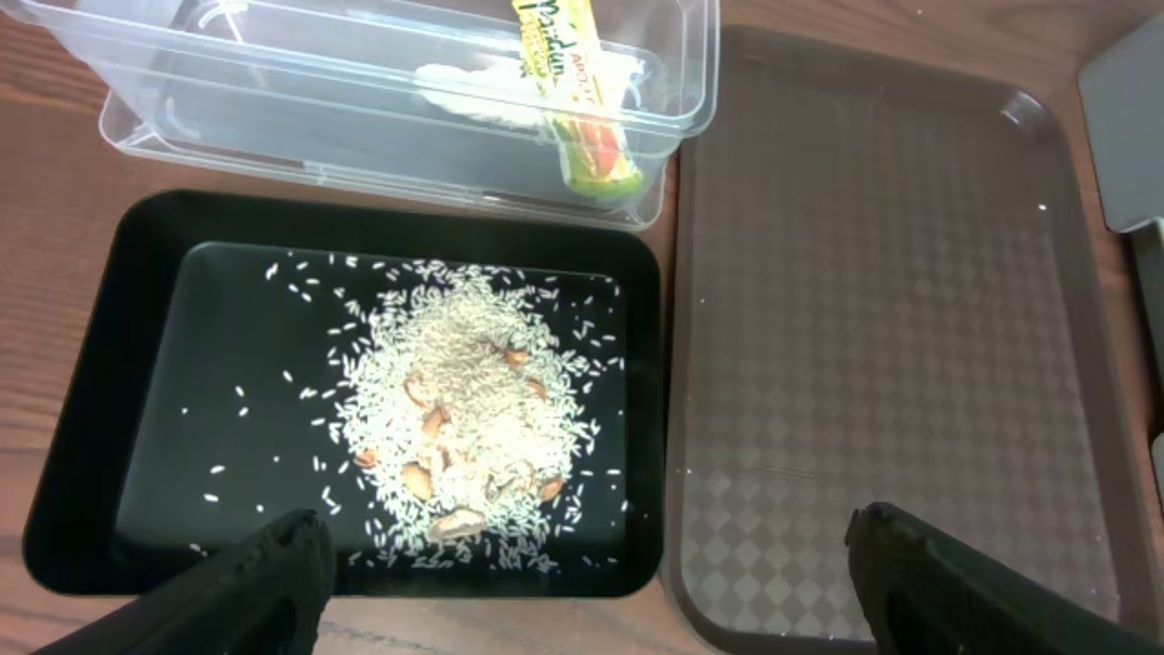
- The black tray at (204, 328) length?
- 277 mm
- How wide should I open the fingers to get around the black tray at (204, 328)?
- 195 mm
